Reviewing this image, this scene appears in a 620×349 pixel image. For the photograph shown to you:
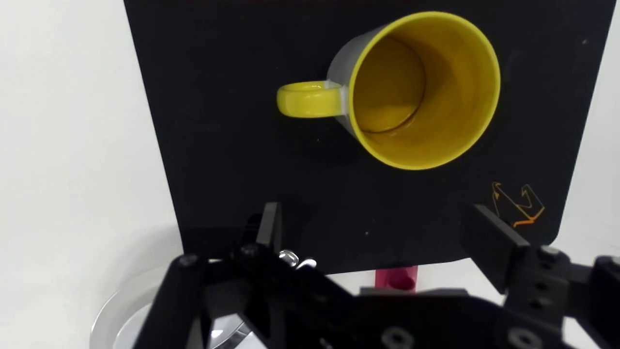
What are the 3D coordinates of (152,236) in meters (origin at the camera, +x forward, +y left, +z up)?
(0.302, 0.139, -0.057)

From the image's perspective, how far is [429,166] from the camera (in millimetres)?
191

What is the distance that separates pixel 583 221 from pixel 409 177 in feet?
0.637

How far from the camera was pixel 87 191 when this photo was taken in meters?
0.282

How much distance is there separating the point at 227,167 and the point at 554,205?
31.4cm

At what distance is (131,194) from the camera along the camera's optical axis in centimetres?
28.6

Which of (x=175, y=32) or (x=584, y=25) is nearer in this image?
(x=175, y=32)

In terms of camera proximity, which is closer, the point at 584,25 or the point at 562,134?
the point at 584,25

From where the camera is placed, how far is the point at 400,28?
0.194 m

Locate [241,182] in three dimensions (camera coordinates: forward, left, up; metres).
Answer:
(0.289, 0.055, -0.007)

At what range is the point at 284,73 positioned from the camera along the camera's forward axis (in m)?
0.259

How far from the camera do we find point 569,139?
0.299 meters

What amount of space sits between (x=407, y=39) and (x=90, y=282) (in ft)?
1.146

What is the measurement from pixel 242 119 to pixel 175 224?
0.116 metres

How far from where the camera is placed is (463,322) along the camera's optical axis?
7.7 centimetres

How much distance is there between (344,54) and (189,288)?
7.21 inches

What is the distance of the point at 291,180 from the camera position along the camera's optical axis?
0.958ft

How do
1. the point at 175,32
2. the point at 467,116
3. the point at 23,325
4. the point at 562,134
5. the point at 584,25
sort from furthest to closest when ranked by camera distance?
the point at 23,325
the point at 562,134
the point at 584,25
the point at 175,32
the point at 467,116

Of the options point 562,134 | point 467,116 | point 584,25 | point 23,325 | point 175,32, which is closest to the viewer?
point 467,116

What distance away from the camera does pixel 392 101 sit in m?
0.267

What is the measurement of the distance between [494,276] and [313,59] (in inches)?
7.60

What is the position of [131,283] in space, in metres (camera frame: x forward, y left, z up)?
(0.290, 0.151, -0.095)
